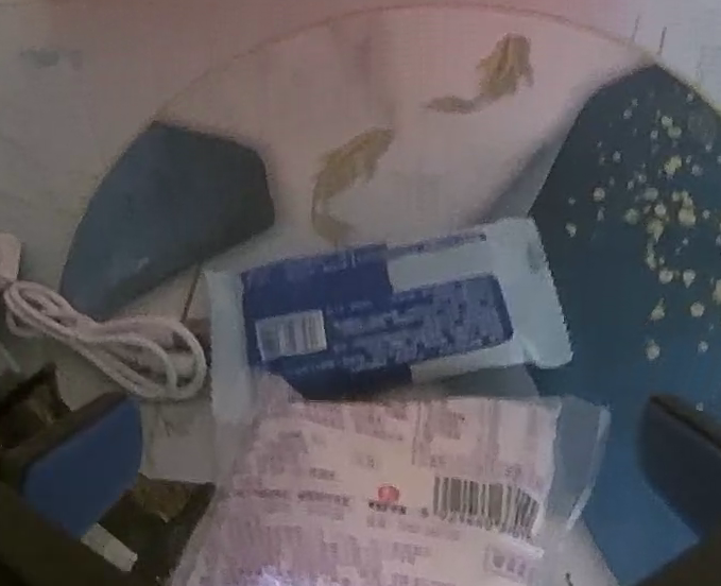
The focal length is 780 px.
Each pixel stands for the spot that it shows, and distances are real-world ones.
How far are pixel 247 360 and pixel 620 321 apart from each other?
10.9 centimetres

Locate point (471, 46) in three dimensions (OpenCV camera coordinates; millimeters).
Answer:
(43, -94, 291)

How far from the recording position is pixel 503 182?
0.842ft

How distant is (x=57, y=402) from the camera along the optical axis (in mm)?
208

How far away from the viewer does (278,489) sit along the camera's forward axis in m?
0.165

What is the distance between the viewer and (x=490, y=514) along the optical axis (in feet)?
0.543

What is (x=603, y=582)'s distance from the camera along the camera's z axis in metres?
0.188

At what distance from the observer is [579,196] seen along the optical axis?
0.821 ft

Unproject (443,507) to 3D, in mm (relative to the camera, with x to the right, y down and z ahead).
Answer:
(17, 46, 164)

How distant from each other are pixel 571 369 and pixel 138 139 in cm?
17.8

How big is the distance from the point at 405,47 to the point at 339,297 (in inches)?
4.77

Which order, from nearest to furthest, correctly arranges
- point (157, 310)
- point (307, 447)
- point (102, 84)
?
point (307, 447), point (157, 310), point (102, 84)

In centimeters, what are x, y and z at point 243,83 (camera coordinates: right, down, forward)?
(-4.5, -8.0, 29.5)

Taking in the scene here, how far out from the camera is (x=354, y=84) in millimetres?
287

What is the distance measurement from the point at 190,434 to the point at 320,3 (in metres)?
0.188

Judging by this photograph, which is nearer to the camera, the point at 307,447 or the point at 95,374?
the point at 307,447

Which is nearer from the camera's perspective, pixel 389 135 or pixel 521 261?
pixel 521 261

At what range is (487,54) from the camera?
288mm

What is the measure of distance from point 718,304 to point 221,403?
149mm

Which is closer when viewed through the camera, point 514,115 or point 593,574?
point 593,574

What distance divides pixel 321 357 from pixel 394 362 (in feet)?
0.066

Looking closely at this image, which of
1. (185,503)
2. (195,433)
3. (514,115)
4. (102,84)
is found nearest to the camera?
(185,503)

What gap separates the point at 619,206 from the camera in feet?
0.808
